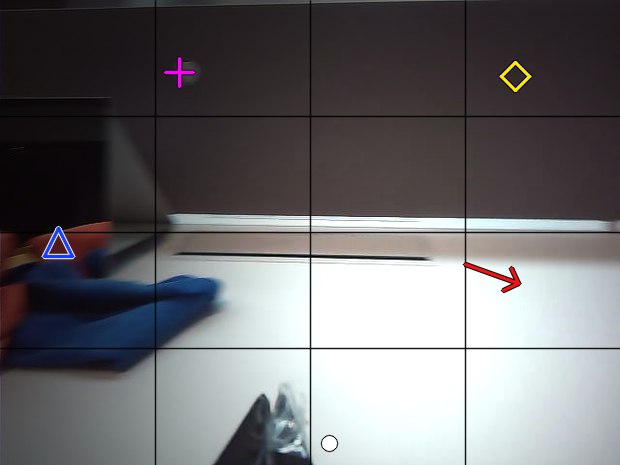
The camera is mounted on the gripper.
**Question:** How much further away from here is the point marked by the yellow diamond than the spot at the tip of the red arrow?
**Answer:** 90 mm.

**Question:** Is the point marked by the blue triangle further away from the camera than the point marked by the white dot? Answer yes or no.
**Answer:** Yes.

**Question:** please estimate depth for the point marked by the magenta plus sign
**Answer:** 683 mm.

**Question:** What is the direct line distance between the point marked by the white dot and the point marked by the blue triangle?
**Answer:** 490 mm.

